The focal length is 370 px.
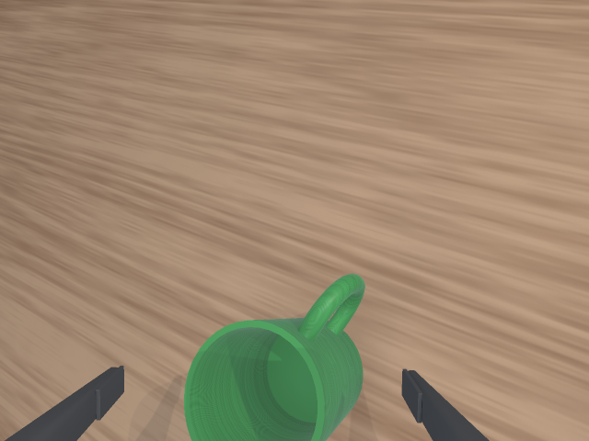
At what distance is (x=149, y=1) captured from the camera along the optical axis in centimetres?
38.5

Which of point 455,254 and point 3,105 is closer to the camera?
point 455,254

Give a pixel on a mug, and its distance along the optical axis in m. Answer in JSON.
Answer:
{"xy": [274, 376], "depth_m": 0.248}

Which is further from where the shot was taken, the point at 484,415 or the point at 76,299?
the point at 76,299

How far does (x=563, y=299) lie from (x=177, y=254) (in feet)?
0.864

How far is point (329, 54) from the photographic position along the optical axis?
296mm

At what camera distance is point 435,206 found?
0.242 meters

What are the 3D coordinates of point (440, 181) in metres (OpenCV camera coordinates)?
(0.096, -0.026, 0.245)

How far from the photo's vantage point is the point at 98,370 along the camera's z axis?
30.2cm

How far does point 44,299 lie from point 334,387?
300 mm

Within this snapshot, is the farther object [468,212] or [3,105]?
[3,105]

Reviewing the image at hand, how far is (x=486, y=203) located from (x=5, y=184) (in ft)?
1.501

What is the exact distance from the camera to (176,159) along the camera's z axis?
324 mm

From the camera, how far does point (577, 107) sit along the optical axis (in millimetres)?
227

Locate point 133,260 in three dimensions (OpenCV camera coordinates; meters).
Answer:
(-0.136, 0.034, 0.315)

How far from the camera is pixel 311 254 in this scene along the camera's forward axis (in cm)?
26.3

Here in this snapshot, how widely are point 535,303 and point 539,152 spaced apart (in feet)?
0.302

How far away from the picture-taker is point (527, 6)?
0.251 meters
